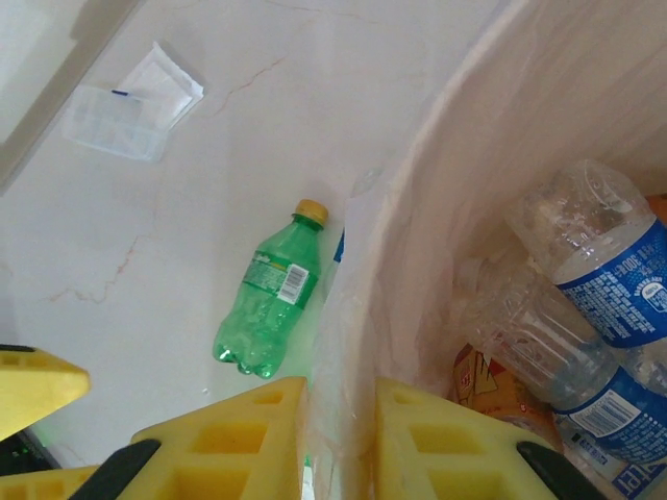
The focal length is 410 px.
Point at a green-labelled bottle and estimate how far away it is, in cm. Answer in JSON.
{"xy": [281, 276], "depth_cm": 34.1}
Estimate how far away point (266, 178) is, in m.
0.421
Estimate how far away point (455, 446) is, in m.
0.071
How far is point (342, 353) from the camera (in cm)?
8.3
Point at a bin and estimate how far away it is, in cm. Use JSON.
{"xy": [559, 85], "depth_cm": 14.2}
